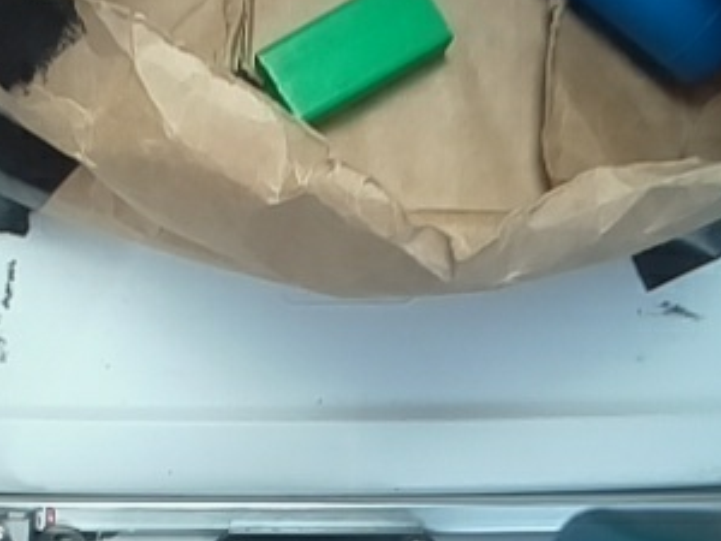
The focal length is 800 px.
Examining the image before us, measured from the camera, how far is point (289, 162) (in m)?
0.161

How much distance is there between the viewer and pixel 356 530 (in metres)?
0.275

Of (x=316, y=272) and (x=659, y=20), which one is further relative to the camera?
(x=659, y=20)

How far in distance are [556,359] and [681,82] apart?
4.30 inches

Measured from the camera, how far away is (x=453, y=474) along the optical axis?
283 millimetres

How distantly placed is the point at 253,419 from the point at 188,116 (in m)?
0.141

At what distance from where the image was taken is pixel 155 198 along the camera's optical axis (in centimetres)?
17.6

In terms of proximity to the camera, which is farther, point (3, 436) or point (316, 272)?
point (3, 436)

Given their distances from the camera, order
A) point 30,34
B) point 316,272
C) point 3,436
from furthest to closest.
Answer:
1. point 3,436
2. point 316,272
3. point 30,34

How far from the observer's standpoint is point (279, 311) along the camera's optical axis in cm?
28.0

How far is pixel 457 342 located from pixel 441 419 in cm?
2.8

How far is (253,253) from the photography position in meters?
0.182

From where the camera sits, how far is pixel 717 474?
0.296 m

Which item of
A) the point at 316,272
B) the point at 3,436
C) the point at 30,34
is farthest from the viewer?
the point at 3,436

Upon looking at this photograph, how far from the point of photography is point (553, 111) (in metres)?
0.286

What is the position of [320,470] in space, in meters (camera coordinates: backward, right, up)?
(-0.276, -0.013, -0.069)

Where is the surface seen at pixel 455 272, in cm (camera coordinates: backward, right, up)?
(-17.6, 2.0, 0.0)

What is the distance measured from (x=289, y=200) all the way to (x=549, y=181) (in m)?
0.148

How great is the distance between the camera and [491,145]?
29.3 centimetres

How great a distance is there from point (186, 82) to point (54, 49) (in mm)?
29

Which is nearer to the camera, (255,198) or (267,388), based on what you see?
(255,198)

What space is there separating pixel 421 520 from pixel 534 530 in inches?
1.57

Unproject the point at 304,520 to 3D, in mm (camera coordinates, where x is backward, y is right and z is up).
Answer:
(-274, -18, -87)
